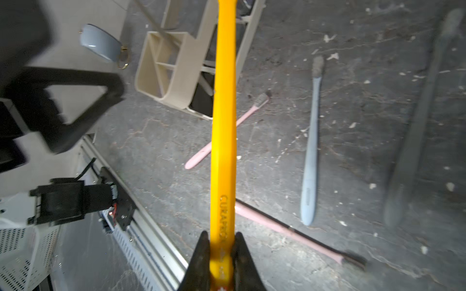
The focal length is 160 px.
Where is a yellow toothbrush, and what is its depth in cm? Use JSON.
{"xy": [222, 166], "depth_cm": 6.9}
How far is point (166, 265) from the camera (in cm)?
31.7
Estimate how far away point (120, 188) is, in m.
0.423
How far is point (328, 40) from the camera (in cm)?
20.0
